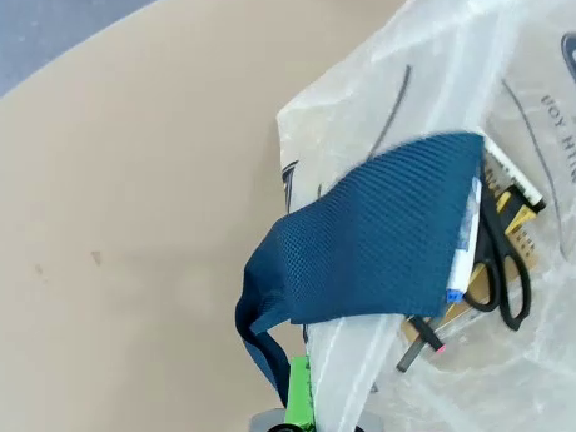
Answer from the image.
So how far away from us is the navy strap at x=363, y=243 in this picture? Round it. Use a full sentence.
=> The estimated depth of the navy strap at x=363, y=243 from the camera is 4 in.
Guess how far the spot at pixel x=410, y=352 is from the lens. Round it. Use a full sentence.
=> The distance between the lens and the spot at pixel x=410, y=352 is 13 in.
Which would the camera see as farther away: the spot at pixel x=574, y=267 or the spot at pixel x=299, y=26? Use a full sentence.
=> Seen from the camera, of the spot at pixel x=574, y=267 and the spot at pixel x=299, y=26 the further one is the spot at pixel x=299, y=26.
Camera distance of the spot at pixel x=63, y=281? Round it. Use a full sentence.
=> Measured from the camera, the spot at pixel x=63, y=281 is 14 in away.
Tell me: the spot at pixel x=341, y=329 or the spot at pixel x=511, y=187, which is nearer the camera? Use a full sentence.
=> Comparing how far the spot at pixel x=341, y=329 and the spot at pixel x=511, y=187 are from the camera, the nearer is the spot at pixel x=341, y=329.
